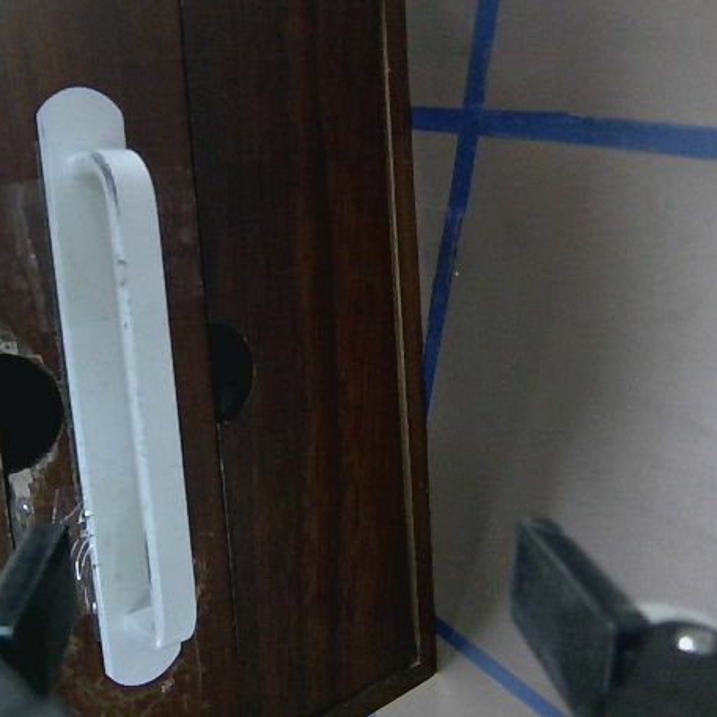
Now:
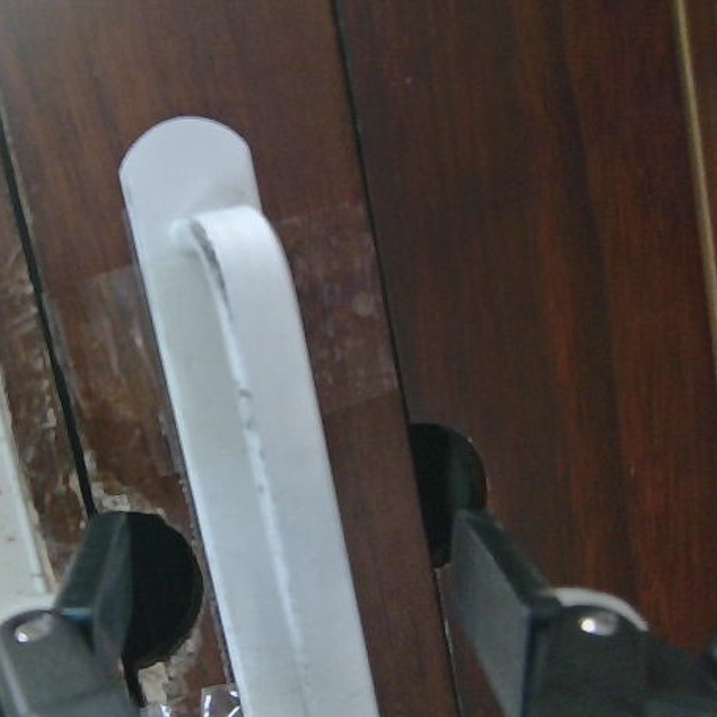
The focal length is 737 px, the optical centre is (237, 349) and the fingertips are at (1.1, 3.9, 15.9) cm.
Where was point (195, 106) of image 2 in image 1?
[90, 82]
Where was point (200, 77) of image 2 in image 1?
[94, 63]
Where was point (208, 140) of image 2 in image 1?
[98, 105]
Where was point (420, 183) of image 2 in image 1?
[227, 162]
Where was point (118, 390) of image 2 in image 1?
[19, 266]
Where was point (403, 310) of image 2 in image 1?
[210, 245]
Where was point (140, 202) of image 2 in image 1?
[49, 137]
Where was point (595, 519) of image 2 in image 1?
[318, 405]
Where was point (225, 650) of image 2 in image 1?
[75, 460]
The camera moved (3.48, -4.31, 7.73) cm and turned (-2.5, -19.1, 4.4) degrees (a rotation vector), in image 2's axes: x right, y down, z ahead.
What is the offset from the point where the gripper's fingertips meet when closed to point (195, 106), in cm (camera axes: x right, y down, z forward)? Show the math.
Match in image 1: (90, 82)
Lens distortion: small
With the camera's turn undone = (90, 82) rotated by (2.5, 19.1, -4.4) degrees = (316, 52)
Shift in x = 316 - 195 = 121 px
Pixels from centre = 316 - 237 = 79 px
Depth = (focal length * move right - pixels from centre * move ahead) / shift = (737 * 3.48 - 79 * 7.73) / 121 = (2564.76 - 610.67) / 121 = 1954.09 / 121 = 16.1 cm
Right of the camera = (x - centre x) * depth / focal length = (195 - 237) * 16.1 / 737 = -0.9 cm
Down from the camera = (y - centre y) * depth / focal length = (106 - 349) * 16.1 / 737 = -5.3 cm
Offset = (right, down, depth) - fingertips = (-0.9, -5.3, 16.1) - (1.1, 3.9, 15.9) = (-2.0, -9.2, 0.2) cm
Between the fingers? no
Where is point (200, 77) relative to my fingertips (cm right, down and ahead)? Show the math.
Match in image 1: (94, 63)
Lens distortion: small
With the camera's turn undone = (94, 63) rotated by (2.5, 19.1, -4.4) degrees = (319, 32)
Shift in x = 319 - 200 = 119 px
Pixels from centre = 319 - 237 = 82 px
Depth = (focal length * move right - pixels from centre * move ahead) / shift = (737 * 3.48 - 82 * 7.73) / 119 = (2564.76 - 633.86) / 119 = 1930.9 / 119 = 16.2 cm
Right of the camera = (x - centre x) * depth / focal length = (200 - 237) * 16.2 / 737 = -0.8 cm
Down from the camera = (y - centre y) * depth / focal length = (77 - 349) * 16.2 / 737 = -6.0 cm
Offset = (right, down, depth) - fingertips = (-0.8, -6.0, 16.2) - (1.1, 3.9, 15.9) = (-1.9, -9.9, 0.3) cm
Between the fingers? no
